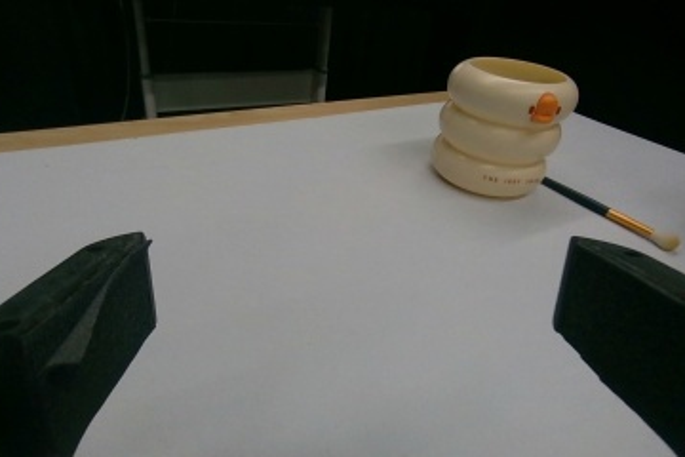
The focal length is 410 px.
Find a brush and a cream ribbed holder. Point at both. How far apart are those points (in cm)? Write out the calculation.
Brush: at (665, 240), depth ≈ 31.7 cm
Cream ribbed holder: at (508, 105), depth ≈ 31.3 cm
Gap across the image ≈ 16.1 cm
Depth gap = 31.7 - 31.3 = 0.4 cm
Distance = sqrt(gap across the image^2 + depth gap^2) = sqrt(16.1^2 + 0.4^2) = 16.1 cm
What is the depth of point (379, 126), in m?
0.49
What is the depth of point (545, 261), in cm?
29.5
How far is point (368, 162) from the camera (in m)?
0.40
